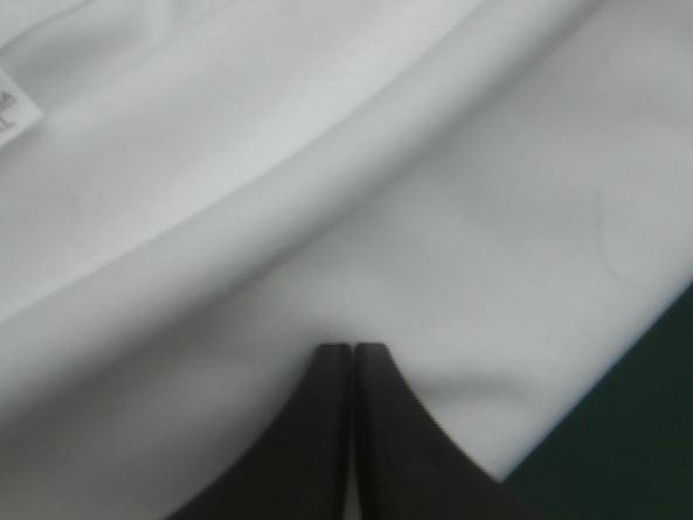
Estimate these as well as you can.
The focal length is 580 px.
Q: Depth to the spot at (589, 429), please.
A: 14.2 cm
Q: Need the farther of the spot at (185, 518) and the spot at (333, 170) from the camera.
A: the spot at (333, 170)
Q: Judging from the image, how far is the spot at (185, 518) from the spot at (29, 245)?
A: 7.8 cm
